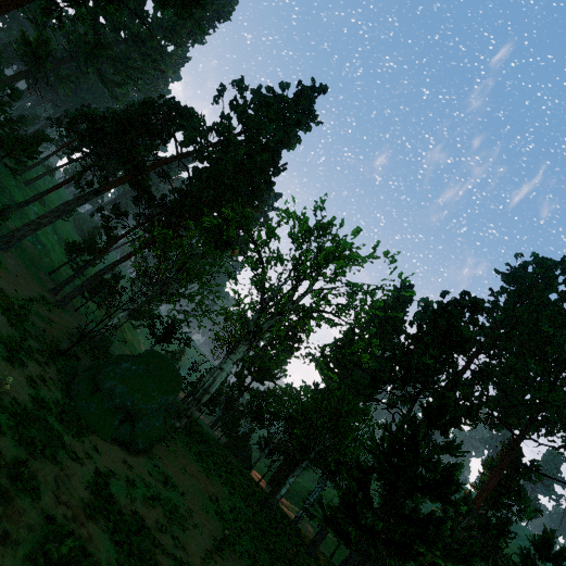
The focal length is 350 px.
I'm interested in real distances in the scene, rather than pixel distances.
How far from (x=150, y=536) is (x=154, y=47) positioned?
86536 mm

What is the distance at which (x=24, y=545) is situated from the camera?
8376 millimetres

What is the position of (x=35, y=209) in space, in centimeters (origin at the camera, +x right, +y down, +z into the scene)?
(-3499, -1053, 5218)

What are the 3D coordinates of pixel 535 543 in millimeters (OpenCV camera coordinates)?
(16333, 16837, 21317)

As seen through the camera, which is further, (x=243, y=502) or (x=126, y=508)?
(x=243, y=502)

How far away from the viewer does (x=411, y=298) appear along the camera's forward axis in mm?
62761

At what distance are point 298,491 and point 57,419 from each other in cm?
5390

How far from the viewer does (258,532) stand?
68.1 ft

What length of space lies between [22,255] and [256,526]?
3655 cm

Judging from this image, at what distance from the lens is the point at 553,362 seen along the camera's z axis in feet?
128

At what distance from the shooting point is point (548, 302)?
46707 mm

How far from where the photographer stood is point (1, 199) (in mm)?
44170

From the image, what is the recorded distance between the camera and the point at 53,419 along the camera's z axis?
48.4 ft

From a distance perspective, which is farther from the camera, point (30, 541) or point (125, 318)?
point (125, 318)

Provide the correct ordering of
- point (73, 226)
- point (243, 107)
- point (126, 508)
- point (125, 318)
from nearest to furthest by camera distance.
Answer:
point (126, 508) < point (243, 107) < point (125, 318) < point (73, 226)

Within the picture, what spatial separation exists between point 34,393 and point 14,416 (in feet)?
10.5

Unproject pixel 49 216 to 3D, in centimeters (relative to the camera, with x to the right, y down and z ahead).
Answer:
(-2297, -658, 3624)

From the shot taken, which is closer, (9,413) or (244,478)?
(9,413)

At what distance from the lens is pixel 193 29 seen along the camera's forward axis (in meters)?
77.2

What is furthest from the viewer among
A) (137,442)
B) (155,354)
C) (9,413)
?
(155,354)

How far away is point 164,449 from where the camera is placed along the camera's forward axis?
881 inches

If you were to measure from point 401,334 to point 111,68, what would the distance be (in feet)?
270

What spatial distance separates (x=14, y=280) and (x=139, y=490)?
24.4m
